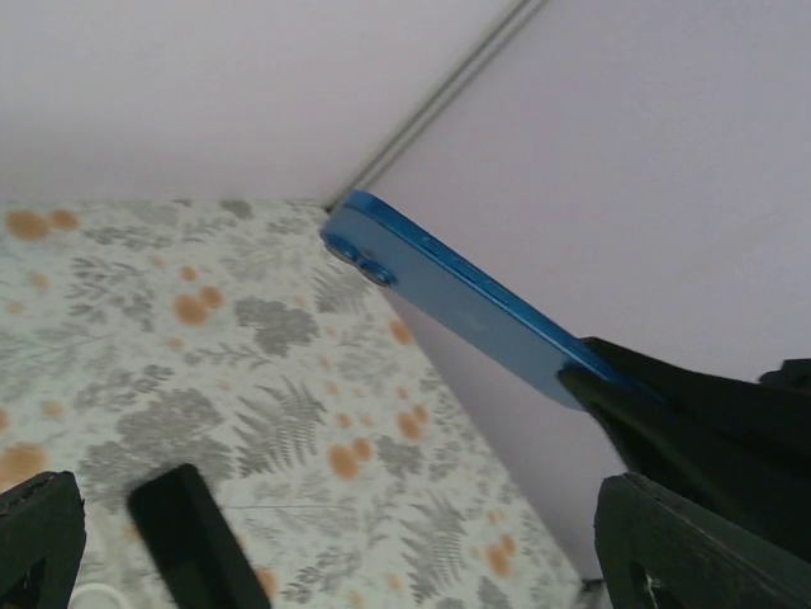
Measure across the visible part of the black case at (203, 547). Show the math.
Physical size ≈ 6.6 cm
Endpoints: (159, 571), (231, 533)
Size in the image = √((231 - 159)² + (571 - 533)²) = 81 px
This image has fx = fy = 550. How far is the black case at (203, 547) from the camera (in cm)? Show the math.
Depth = focal length · physical size / size in the image = 550 · 6.6 / 81 = 44.8 cm
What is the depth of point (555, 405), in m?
0.81
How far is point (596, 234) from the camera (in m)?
0.76
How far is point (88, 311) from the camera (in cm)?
52.1
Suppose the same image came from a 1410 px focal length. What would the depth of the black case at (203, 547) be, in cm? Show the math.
Depth = focal length · physical size / size in the image = 1410 · 6.6 / 81 = 114.9 cm
